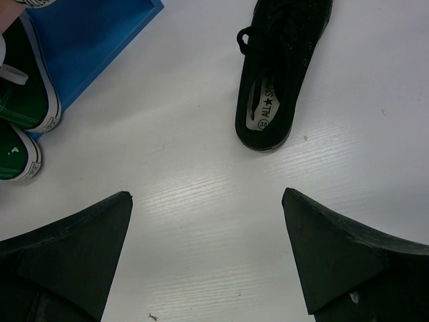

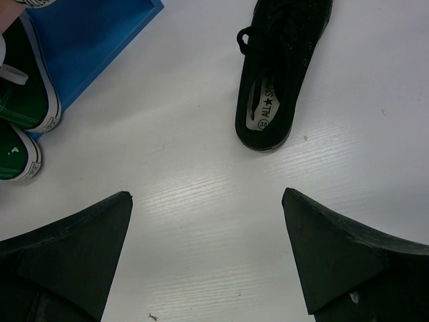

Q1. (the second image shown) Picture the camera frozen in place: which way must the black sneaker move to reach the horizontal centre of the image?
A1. Left.

